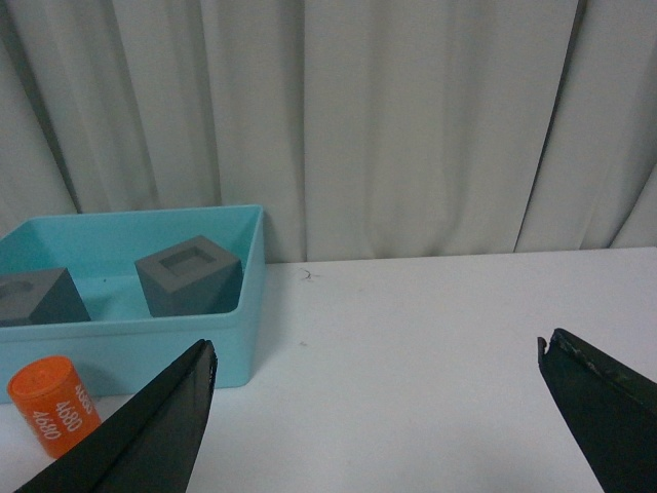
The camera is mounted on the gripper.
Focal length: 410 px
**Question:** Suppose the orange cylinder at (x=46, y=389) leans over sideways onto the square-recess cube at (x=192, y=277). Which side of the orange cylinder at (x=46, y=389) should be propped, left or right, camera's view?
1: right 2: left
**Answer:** 1

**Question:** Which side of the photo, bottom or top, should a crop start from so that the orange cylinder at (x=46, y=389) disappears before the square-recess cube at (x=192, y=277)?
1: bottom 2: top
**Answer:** 1

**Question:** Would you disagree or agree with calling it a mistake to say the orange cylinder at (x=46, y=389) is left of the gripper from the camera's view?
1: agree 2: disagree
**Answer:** 2

